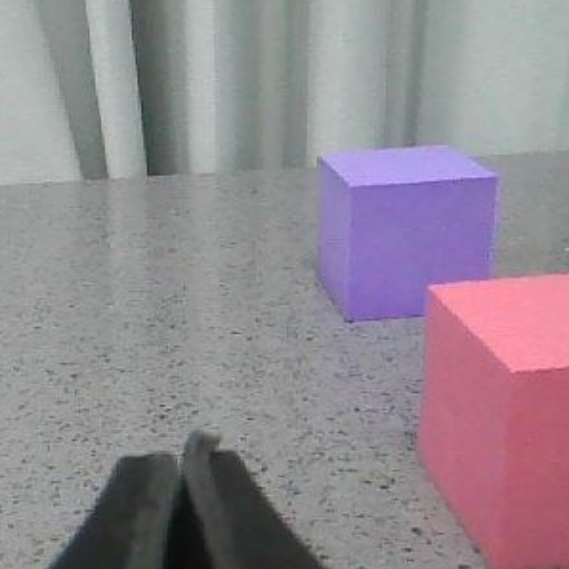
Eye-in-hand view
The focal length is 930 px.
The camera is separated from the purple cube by 0.38 m.
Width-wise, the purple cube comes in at 0.07 m.
